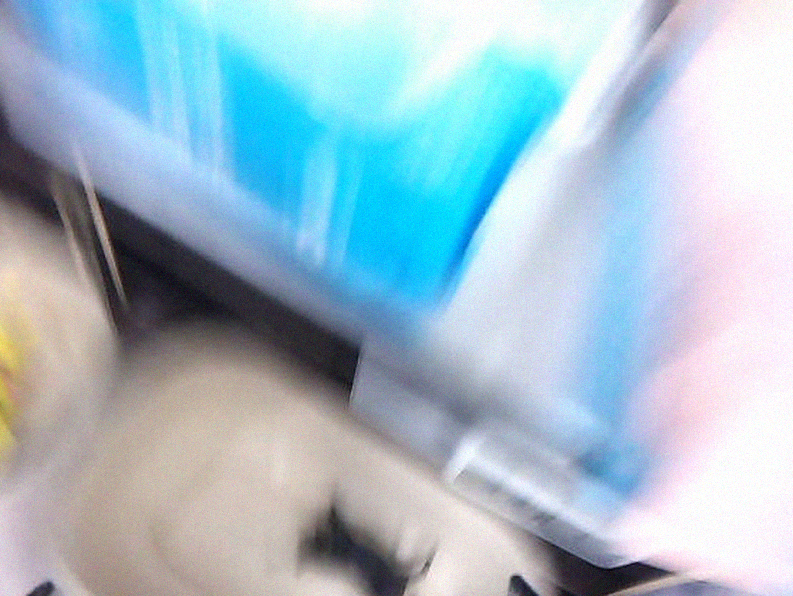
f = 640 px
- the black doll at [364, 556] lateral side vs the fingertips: Right
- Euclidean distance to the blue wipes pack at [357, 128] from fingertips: 0.135 m
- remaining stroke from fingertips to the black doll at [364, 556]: 0.131 m
